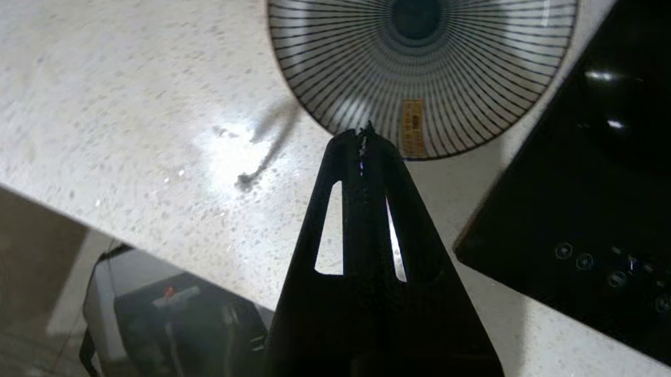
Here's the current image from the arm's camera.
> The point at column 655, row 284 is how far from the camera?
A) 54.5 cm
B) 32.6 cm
B)
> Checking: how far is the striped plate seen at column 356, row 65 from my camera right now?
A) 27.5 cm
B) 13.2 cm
A)
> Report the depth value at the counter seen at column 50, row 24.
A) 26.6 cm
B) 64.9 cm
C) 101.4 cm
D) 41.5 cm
A)
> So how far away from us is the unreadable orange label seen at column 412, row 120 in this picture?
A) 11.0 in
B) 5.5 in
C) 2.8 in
A)
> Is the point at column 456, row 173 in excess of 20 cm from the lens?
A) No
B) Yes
B)
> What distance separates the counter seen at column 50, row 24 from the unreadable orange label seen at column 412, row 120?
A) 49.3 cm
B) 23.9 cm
B)
